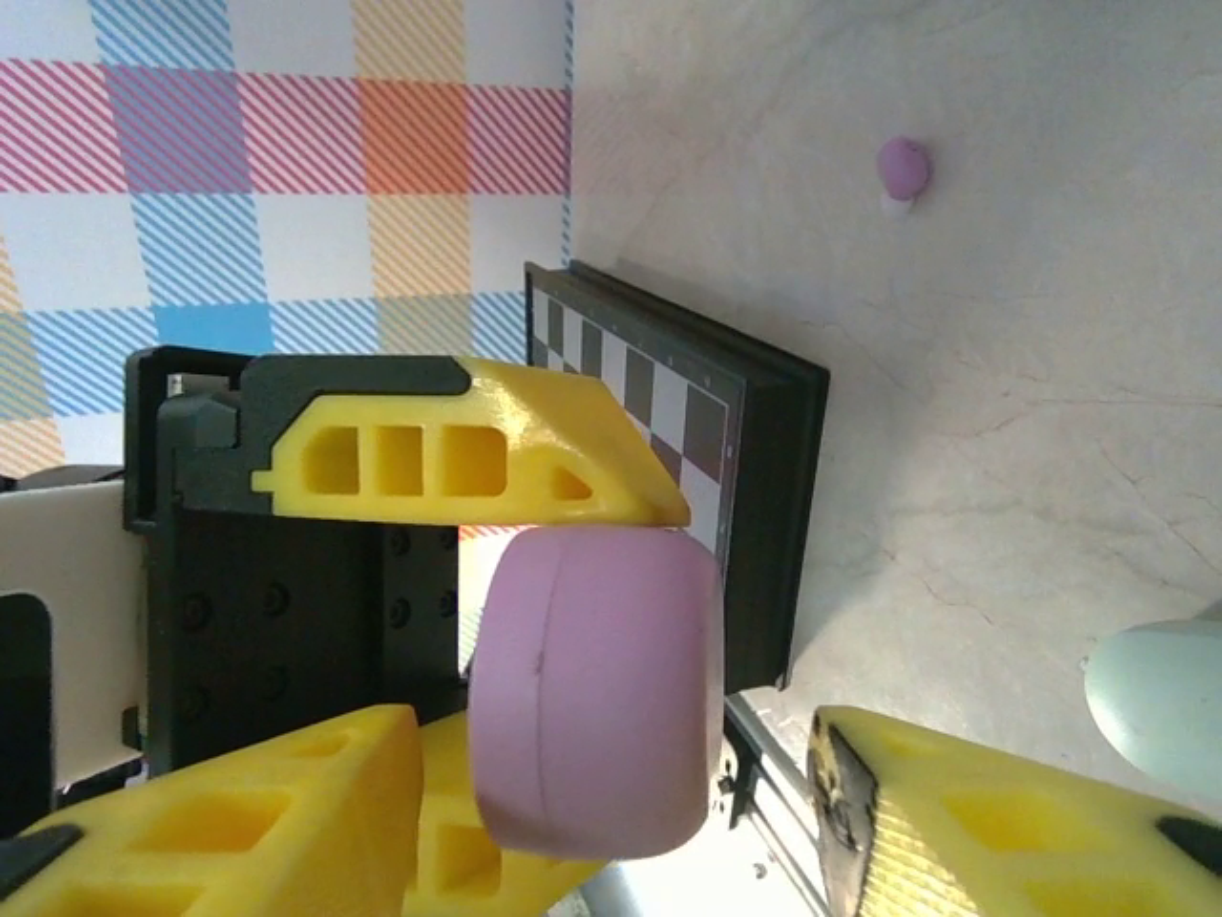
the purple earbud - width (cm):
2
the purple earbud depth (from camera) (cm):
27
